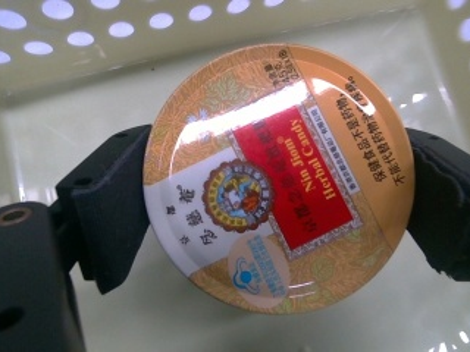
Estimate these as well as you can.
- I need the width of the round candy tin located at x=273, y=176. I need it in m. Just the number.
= 0.071
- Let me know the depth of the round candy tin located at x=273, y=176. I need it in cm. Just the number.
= 8.2
